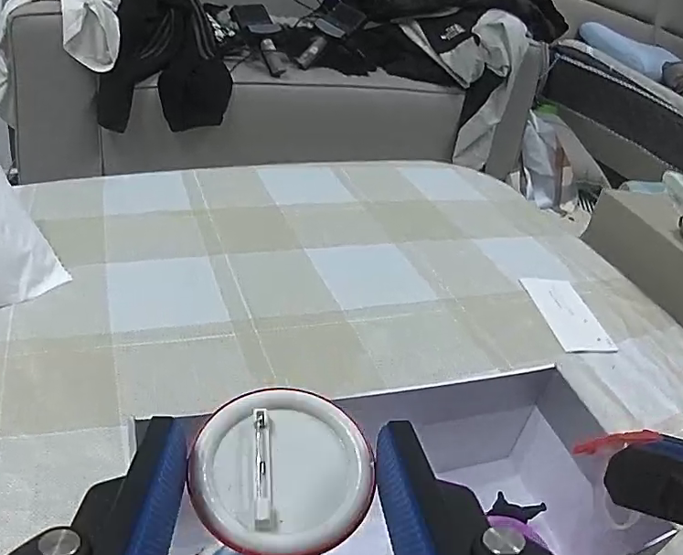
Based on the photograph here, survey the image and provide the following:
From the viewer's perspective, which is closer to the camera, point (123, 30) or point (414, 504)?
point (414, 504)

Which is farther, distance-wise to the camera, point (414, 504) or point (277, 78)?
point (277, 78)

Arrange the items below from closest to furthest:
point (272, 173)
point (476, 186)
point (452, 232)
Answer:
point (452, 232)
point (272, 173)
point (476, 186)

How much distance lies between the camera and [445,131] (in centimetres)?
142.5

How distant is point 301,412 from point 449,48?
4.666ft

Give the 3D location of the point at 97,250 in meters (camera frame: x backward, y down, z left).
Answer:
(-0.369, -0.020, 0.170)

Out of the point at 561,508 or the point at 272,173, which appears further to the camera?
the point at 272,173

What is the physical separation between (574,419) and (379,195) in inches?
12.90

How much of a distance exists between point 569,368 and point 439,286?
0.110 m

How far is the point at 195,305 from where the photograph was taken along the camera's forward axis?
33.6 cm

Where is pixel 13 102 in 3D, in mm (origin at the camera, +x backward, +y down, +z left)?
(-986, -373, 669)

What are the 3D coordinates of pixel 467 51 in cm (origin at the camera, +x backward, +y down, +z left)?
(-135.5, -58.1, -33.6)

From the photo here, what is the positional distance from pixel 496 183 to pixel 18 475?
53.0 cm

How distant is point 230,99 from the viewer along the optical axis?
1132 millimetres

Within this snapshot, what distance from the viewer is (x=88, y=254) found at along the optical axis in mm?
363

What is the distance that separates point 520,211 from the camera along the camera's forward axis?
1.781 ft

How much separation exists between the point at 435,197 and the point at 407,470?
1.494 feet

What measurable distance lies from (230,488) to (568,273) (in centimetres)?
40.2

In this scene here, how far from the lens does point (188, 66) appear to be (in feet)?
3.652

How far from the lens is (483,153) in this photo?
1.466 m

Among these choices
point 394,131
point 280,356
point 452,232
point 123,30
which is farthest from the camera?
point 394,131

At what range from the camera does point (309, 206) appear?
474mm

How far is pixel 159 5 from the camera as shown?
45.99 inches
